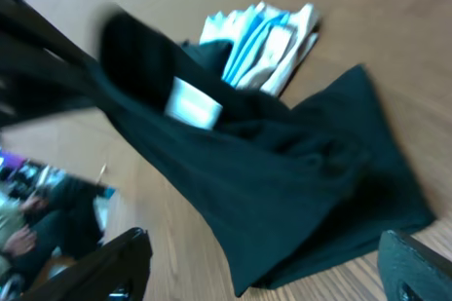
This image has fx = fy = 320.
Is it a move to the right to line the TCP up with the dark fabric near [296, 180]?
Answer:
Yes.
What planar move lines the claw up with the small white tag near [192, 107], no forward motion?
Answer:
Left: 4.3 cm, up: 0.5 cm.
How far ahead along the tool axis is the small white tag near [192, 107] from the TCP?
Answer:
10.4 cm.
